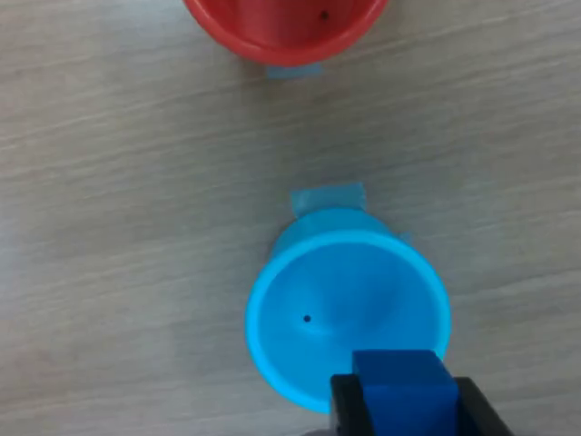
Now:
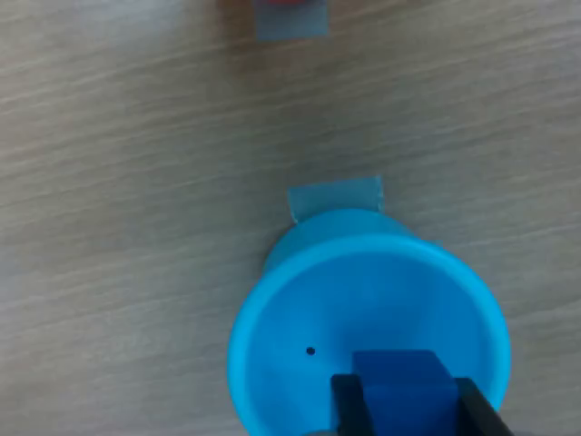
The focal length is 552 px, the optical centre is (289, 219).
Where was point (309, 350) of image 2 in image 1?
[306, 318]
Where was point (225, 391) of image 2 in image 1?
[239, 351]
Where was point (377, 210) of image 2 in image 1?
[359, 209]
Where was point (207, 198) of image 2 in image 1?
[227, 198]
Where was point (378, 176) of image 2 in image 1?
[360, 183]
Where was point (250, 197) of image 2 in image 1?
[260, 198]
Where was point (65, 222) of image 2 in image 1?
[116, 216]
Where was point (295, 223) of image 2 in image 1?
[296, 219]
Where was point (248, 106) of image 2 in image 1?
[260, 128]
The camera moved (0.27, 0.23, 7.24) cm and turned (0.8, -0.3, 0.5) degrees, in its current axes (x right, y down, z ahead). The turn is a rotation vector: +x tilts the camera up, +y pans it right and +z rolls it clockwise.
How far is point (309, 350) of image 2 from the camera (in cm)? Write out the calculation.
Same point in image 1: (306, 318)
Lens distortion: small
Without the rotation = (306, 318) rotated by (-0.8, 0.3, -0.5) degrees = (310, 326)
Parallax in y = 326 - 350 = -24 px
Pixels from centre = 326 - 219 = 107 px
Depth = (focal length * move down - pixels from centre * move ahead) / parallax = (552 * 0.23 - 107 * 7.24) / (-24) = (126.96 - 774.68) / (-24) = -647.72 / (-24) = 27.0 cm
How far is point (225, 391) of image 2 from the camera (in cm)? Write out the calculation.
Same point in image 1: (239, 351)
Lens distortion: small
Without the rotation = (239, 351) rotated by (-0.8, 0.3, -0.5) degrees = (243, 360)
Parallax in y = 360 - 391 = -31 px
Pixels from centre = 360 - 219 = 141 px
Depth = (focal length * move down - pixels from centre * move ahead) / parallax = (552 * 0.23 - 141 * 7.24) / (-31) = (126.96 - 1020.84) / (-31) = -893.88 / (-31) = 28.8 cm
